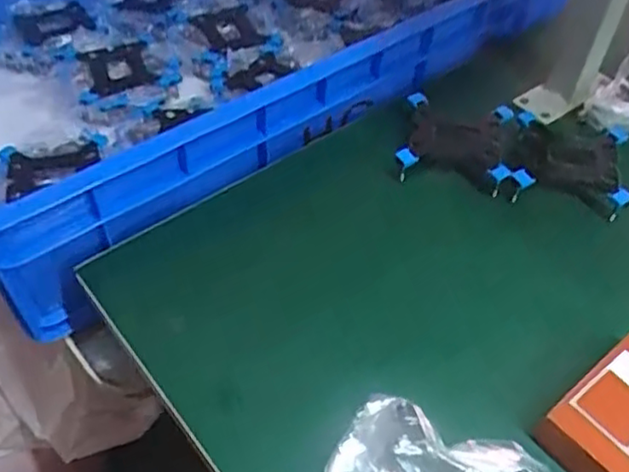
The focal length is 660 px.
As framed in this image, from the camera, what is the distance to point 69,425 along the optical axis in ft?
2.506

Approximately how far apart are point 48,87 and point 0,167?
94 mm

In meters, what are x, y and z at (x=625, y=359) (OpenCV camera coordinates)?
(0.188, 0.075, 0.403)

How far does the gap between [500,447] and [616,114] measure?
332mm

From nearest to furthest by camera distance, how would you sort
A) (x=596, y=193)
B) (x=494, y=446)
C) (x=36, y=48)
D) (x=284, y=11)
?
(x=494, y=446)
(x=596, y=193)
(x=36, y=48)
(x=284, y=11)

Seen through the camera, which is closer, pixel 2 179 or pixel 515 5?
pixel 2 179

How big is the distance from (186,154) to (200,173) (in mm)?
27

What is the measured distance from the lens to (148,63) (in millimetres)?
645

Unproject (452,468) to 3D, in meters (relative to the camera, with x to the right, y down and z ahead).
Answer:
(0.078, 0.131, 0.375)

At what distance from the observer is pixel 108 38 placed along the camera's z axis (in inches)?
26.72

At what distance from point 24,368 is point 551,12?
2.362 ft

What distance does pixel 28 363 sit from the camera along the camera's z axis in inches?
30.76

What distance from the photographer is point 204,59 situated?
0.672 m

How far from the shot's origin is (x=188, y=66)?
0.676 metres

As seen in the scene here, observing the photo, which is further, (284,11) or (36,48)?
(284,11)

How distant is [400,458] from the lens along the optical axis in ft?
1.230

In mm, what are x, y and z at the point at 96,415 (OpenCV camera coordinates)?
(-251, 207, 766)

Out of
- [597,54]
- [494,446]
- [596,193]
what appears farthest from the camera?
[597,54]

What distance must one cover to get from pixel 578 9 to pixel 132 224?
409 millimetres

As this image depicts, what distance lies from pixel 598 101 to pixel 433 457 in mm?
375

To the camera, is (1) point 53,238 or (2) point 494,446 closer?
(2) point 494,446

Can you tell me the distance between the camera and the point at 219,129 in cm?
50.1

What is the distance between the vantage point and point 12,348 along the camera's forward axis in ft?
2.495
